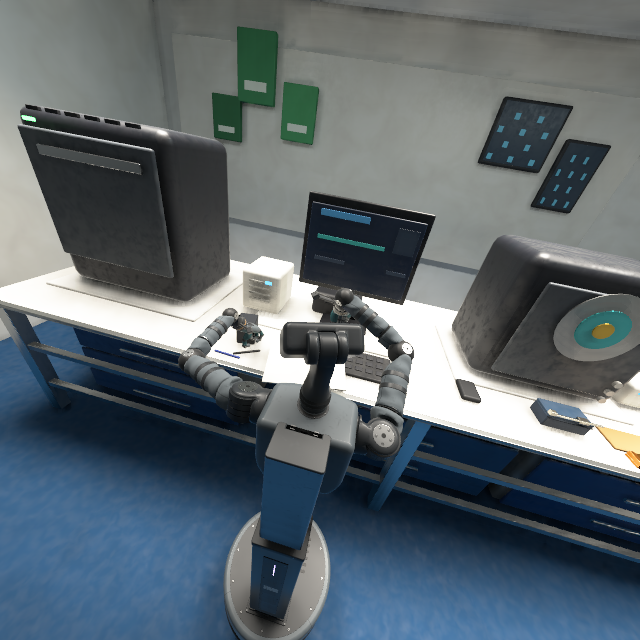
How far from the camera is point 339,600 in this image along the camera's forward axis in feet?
3.815

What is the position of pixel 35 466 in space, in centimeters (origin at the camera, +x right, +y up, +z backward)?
(-159.6, -82.2, -141.9)

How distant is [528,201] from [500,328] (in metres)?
2.550

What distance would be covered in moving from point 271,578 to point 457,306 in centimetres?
369.3

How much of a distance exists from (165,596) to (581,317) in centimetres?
210.8

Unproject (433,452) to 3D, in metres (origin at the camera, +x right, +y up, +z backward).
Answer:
(0.681, -0.795, -1.518)

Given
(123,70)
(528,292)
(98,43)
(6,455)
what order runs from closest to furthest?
(528,292) → (6,455) → (98,43) → (123,70)

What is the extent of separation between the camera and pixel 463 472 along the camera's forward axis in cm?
119.9

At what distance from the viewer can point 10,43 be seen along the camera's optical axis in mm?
1806

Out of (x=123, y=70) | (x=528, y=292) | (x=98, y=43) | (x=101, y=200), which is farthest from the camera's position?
(x=123, y=70)

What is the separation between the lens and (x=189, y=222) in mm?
1276

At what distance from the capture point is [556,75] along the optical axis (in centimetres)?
236.4

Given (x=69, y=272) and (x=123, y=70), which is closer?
(x=69, y=272)

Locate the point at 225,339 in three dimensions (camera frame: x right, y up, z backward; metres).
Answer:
(-0.475, -0.098, -1.271)

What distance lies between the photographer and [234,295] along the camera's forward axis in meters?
1.667

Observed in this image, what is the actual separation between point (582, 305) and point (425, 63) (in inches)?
113.84

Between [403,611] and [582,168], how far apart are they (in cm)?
386.6

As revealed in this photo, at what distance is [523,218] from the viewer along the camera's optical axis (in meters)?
2.869

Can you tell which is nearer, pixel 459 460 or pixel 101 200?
pixel 101 200

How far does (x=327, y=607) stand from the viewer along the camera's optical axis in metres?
1.139

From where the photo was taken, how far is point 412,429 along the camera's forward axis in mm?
1106

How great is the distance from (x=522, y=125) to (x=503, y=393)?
108.92 inches

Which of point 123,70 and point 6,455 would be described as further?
point 123,70
